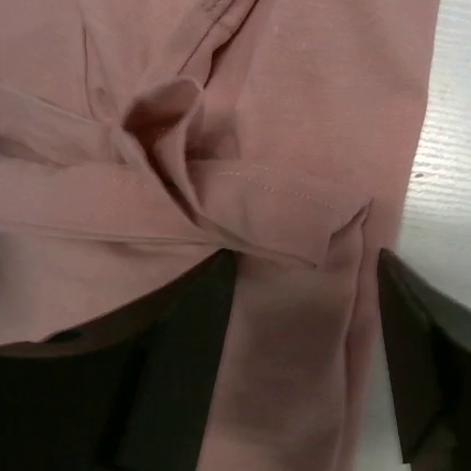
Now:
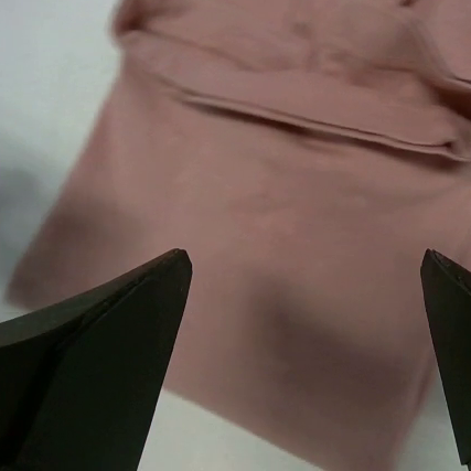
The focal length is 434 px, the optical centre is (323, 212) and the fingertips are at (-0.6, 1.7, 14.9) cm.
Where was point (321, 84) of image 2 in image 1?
[125, 178]
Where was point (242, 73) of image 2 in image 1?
[35, 170]
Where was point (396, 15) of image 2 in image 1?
[194, 81]
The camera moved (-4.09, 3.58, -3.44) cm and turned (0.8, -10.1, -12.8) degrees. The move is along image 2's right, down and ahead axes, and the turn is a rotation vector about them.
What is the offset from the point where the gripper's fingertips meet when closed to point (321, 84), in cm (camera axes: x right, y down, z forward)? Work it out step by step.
Same point in image 1: (125, 178)
Lens distortion: small
With the camera's turn undone = (125, 178) rotated by (-0.8, 10.1, 12.8) degrees = (222, 154)
Shift in x = 222 - 321 = -99 px
Pixels from centre = 222 - 323 = -101 px
Depth = (focal length * move right - pixels from centre * move ahead) / shift = (434 * (-4.09) - (-101) * (-3.44)) / (-99) = (-1775.06 - 347.44) / (-99) = -2122.5 / (-99) = 21.4 cm
Right of the camera = (x - centre x) * depth / focal length = (321 - 323) * 21.4 / 434 = -0.1 cm
Down from the camera = (y - centre y) * depth / focal length = (84 - 212) * 21.4 / 434 = -6.3 cm
From the fingertips = (right, down, depth) - fingertips = (-0.1, -6.3, 21.4) - (-0.6, 1.7, 14.9) = (0.5, -8.0, 6.5) cm
Is that point where the fingertips would close? no
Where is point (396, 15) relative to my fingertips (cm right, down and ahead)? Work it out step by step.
Same point in image 1: (194, 81)
Lens distortion: small
With the camera's turn undone = (194, 81) rotated by (-0.8, 10.1, 12.8) degrees = (304, 75)
Shift in x = 304 - 396 = -92 px
Pixels from centre = 304 - 323 = -19 px
Depth = (focal length * move right - pixels from centre * move ahead) / shift = (434 * (-4.09) - (-19) * (-3.44)) / (-92) = (-1775.06 - 65.36) / (-92) = -1840.42 / (-92) = 20.0 cm
Right of the camera = (x - centre x) * depth / focal length = (396 - 323) * 20.0 / 434 = 3.4 cm
Down from the camera = (y - centre y) * depth / focal length = (15 - 212) * 20.0 / 434 = -9.1 cm
From the fingertips = (right, down, depth) - fingertips = (3.4, -9.1, 20.0) - (-0.6, 1.7, 14.9) = (4.0, -10.8, 5.1) cm
Is that point where the fingertips would close? no
